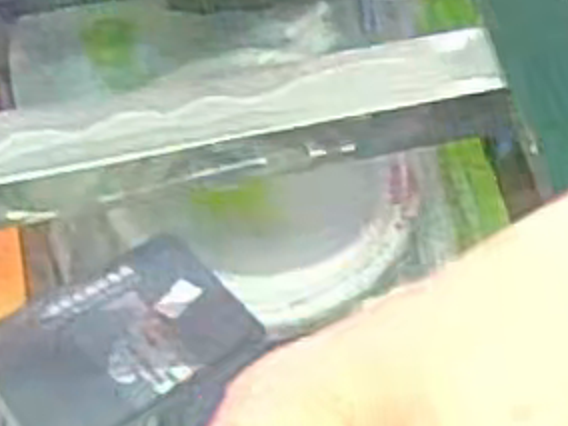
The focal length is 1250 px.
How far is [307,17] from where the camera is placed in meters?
0.757

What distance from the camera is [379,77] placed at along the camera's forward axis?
447mm

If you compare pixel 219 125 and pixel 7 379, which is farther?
pixel 7 379

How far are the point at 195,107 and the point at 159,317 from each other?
158mm

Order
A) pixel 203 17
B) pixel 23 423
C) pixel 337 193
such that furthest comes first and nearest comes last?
pixel 203 17 → pixel 337 193 → pixel 23 423

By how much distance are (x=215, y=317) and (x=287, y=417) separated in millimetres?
388

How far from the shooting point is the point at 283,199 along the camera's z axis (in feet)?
2.202

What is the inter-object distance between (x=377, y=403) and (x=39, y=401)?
0.385 metres

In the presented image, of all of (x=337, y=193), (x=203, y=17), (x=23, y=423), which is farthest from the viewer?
(x=203, y=17)

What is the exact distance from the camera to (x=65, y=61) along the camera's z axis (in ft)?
2.537

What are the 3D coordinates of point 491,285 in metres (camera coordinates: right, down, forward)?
(0.034, 0.012, 0.203)

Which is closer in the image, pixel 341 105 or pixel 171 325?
pixel 341 105

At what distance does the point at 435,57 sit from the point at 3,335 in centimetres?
24.0

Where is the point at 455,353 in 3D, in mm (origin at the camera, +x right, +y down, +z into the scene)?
(26, 22, 193)

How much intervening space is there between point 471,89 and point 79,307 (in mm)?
225

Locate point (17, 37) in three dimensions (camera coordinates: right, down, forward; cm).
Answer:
(-15.8, -10.5, 76.5)

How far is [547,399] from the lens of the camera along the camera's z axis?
18.2 centimetres

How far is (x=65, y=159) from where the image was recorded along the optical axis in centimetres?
44.3

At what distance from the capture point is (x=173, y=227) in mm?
670

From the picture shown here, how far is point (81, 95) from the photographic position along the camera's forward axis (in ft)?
2.577

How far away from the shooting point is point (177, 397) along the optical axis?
0.551 metres

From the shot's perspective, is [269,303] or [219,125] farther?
[269,303]

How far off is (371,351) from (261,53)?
1.881ft
